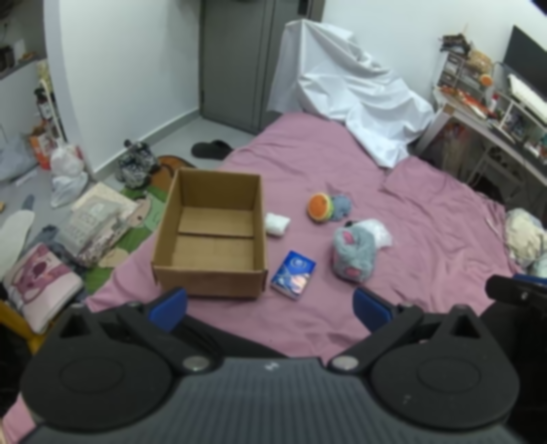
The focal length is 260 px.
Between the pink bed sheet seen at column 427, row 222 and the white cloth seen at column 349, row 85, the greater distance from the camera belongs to the white cloth.
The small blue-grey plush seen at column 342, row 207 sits 19.8 inches from the camera.
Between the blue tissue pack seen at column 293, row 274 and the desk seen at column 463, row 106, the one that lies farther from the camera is the desk.
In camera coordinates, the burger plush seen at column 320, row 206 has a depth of 19.0 inches.
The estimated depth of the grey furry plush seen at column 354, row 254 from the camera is 15.1 inches.
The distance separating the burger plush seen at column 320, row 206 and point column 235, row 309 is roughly 9.8 inches.
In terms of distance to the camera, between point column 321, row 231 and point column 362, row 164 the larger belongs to point column 362, row 164.
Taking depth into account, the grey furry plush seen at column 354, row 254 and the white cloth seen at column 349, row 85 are 30.2 inches apart.
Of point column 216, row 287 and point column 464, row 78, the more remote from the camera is point column 464, row 78.
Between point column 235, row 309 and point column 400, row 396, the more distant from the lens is point column 235, row 309.
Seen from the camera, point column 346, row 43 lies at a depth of 30.8 inches.
